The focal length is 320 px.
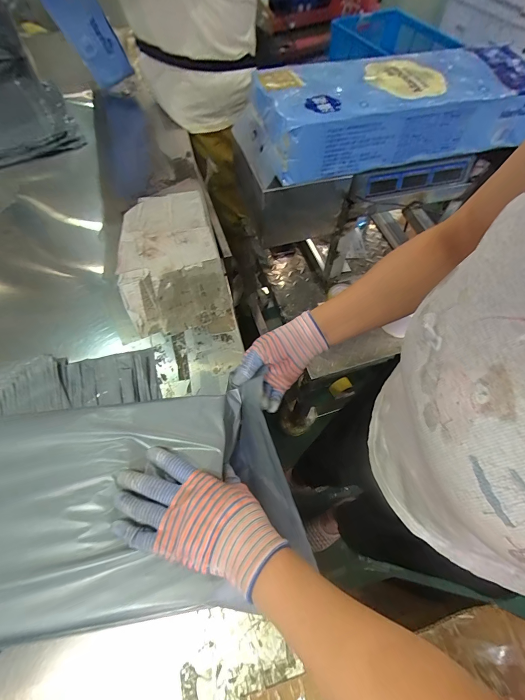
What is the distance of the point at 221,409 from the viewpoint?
385 millimetres

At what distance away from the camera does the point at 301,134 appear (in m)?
0.576

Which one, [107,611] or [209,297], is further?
[209,297]

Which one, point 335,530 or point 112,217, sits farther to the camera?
point 335,530

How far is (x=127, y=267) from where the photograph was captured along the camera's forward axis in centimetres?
64.0

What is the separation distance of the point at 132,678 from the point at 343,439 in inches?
33.66

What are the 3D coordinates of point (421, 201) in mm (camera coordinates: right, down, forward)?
(398, -366, 812)

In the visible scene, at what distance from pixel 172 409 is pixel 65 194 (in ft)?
3.160

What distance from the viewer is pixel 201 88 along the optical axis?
86.3 centimetres

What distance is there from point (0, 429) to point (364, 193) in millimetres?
798

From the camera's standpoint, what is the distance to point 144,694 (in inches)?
12.98

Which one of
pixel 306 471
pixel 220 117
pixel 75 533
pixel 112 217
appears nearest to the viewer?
pixel 75 533

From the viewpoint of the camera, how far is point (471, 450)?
182 mm

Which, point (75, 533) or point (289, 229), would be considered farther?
point (289, 229)

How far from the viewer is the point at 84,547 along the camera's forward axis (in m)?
0.300

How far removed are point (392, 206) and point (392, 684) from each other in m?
0.862

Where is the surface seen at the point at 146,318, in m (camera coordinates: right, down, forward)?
(-0.204, -0.053, 0.575)

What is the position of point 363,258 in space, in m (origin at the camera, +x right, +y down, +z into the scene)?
(0.348, -0.308, 1.113)

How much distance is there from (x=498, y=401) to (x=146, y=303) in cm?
55.5

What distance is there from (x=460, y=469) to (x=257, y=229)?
692 mm

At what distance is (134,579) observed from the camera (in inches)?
11.44

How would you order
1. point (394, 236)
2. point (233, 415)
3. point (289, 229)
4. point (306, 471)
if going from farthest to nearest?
point (394, 236) → point (306, 471) → point (289, 229) → point (233, 415)

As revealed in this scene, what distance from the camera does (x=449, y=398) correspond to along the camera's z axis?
0.202 metres
